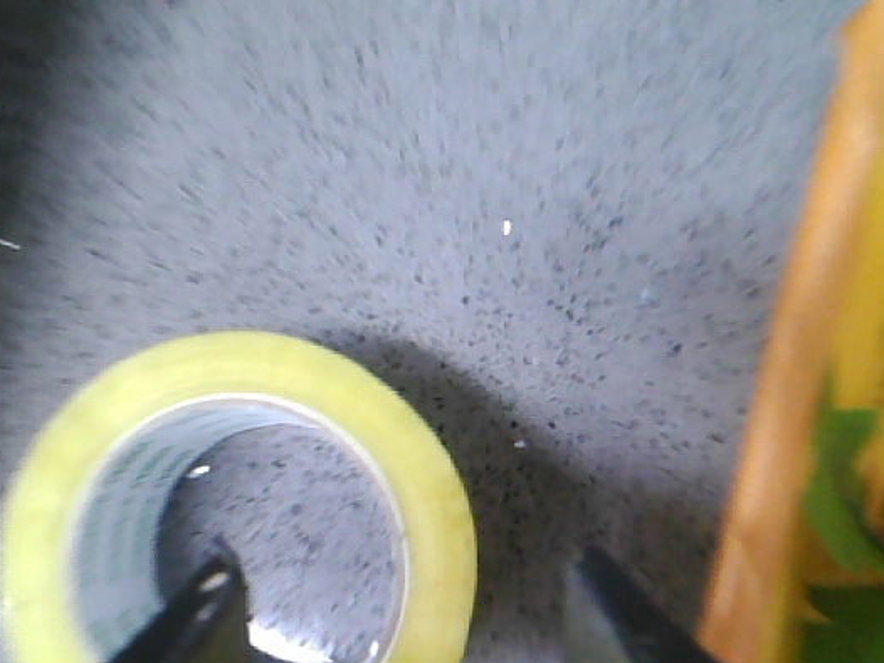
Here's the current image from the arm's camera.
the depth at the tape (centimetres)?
roughly 19.7 centimetres
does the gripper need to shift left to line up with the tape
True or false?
true
